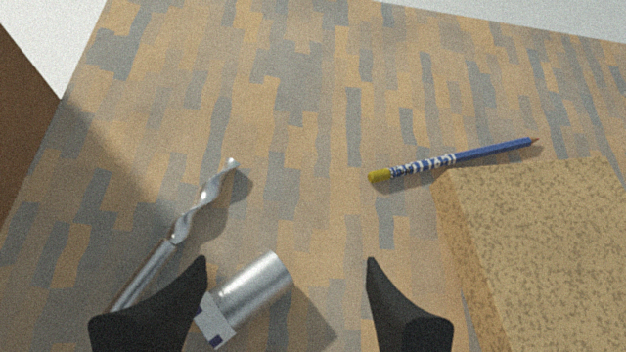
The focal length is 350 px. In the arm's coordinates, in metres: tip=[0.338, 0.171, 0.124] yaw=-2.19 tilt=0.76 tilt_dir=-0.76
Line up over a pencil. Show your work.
Pencil: at (448, 159)
Where the gripper would land if lowered vertically: (283, 280)
Offset right in the image ≈ 0.115 m
Offset up in the image ≈ 0.090 m
Image right, in the arm's axes = (cos(yaw), sin(yaw)) = (cos(-2.19), sin(-2.19)) = (-0.580, -0.814)
Image up, in the arm's axes = (-sin(yaw), cos(yaw)) = (0.814, -0.580)
Move = offset right · image right + offset up · image up = 0.115 · (-0.580, -0.814) + 0.090 · (0.814, -0.580) = (0.007, -0.146) m
New position = tip + move = (0.338, 0.171) + (0.007, -0.146) = (0.345, 0.025) m
Distance to move = √(0.007² + (-0.146)²) = 0.146 m
Already lined up (within 0.02 m)? 0.146 ≥ 0.02, so no
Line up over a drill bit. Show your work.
Drill bit: at (168, 244)
Where the gripper would land if lowered vertically: (283, 280)
Offset right in the image ≈ -0.063 m
Offset up in the image ≈ 0.019 m
Image right, in the arm's axes = (cos(yaw), sin(yaw)) = (cos(-2.19), sin(-2.19)) = (-0.580, -0.814)
Image up, in the arm's axes = (-sin(yaw), cos(yaw)) = (0.814, -0.580)
Move = offset right · image right + offset up · image up = -0.063 · (-0.580, -0.814) + 0.019 · (0.814, -0.580) = (0.052, 0.040) m
New position = tip + move = (0.338, 0.171) + (0.052, 0.040) = (0.390, 0.211) m
Distance to move = √(0.052² + 0.040²) = 0.066 m
Already lined up (within 0.02 m)? 0.066 ≥ 0.02, so no
